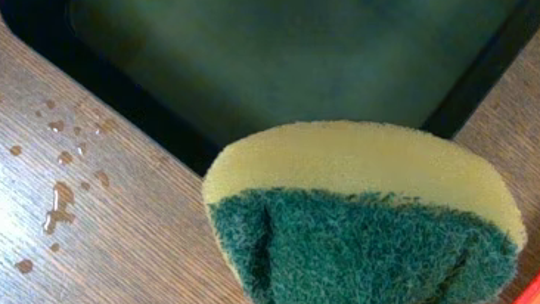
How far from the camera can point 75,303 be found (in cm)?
25.8

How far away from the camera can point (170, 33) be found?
0.244m

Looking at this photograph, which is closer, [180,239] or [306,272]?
[306,272]

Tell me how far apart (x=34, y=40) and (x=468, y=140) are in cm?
19.7

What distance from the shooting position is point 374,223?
0.223 ft

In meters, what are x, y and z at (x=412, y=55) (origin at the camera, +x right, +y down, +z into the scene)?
(0.068, -0.046, 0.225)

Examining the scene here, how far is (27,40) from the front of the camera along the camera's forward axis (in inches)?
8.37

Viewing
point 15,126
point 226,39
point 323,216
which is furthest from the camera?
point 15,126

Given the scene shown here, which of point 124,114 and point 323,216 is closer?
point 323,216

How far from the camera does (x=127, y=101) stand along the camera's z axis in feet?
0.755

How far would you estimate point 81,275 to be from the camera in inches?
10.11

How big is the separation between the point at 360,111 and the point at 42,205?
0.552 ft

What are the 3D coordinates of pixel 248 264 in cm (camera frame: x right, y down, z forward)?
(-0.3, 1.8, 7.7)

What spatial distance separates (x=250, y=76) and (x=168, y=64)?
4.0 centimetres

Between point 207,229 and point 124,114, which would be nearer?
point 124,114

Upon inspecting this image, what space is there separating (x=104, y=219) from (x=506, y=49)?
0.210 metres

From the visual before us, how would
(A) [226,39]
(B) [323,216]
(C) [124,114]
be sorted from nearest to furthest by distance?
(B) [323,216] → (C) [124,114] → (A) [226,39]

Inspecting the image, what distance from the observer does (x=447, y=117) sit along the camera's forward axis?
214 millimetres

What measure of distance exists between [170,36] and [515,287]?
0.688ft

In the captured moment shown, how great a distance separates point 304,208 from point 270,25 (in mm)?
179

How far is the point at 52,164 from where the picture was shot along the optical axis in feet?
0.846

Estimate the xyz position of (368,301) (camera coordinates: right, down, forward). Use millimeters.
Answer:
(15, 23, 70)

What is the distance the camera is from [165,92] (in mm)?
245
